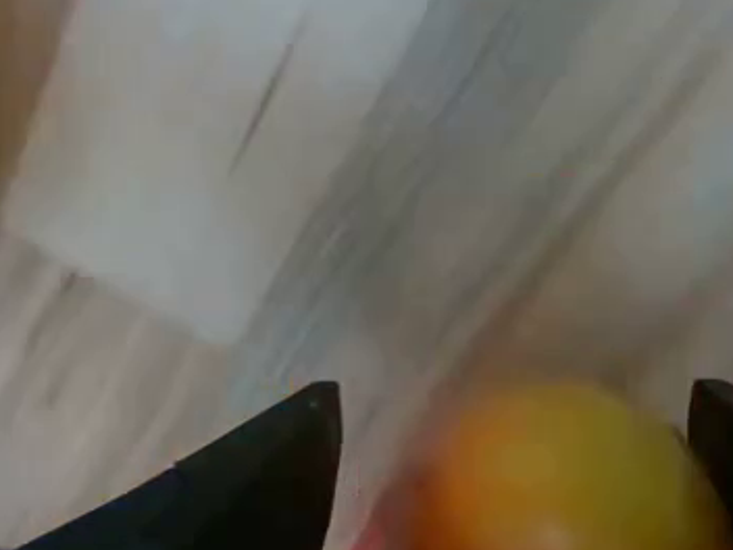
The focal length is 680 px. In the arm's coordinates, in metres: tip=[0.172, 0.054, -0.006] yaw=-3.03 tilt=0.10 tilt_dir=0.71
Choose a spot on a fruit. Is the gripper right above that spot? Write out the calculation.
Fruit: pixel (565, 517)
Going straight down, the gripper lands at: (527, 409)
Offset right in the image: about 0.004 m
Offset up in the image: about 0.003 m
Image right, in the arm's axes = (cos(yaw), sin(yaw)) = (cos(-3.03), sin(-3.03)) = (-0.994, -0.111)
Image up, in the arm's axes = (-sin(yaw), cos(yaw)) = (0.111, -0.994)
Move = offset right * image right + offset up * image up = 0.004 * (-0.994, -0.111) + 0.003 * (0.111, -0.994) = (-0.004, -0.003) m
Target = tip + move = (0.172, 0.054) + (-0.004, -0.003) = (0.168, 0.051) m
Length of the move = sqrt((-0.004)^2 + (-0.003)^2) = 0.005 m
Lined up (within 0.02 m)? 0.005 < 0.02, so yes
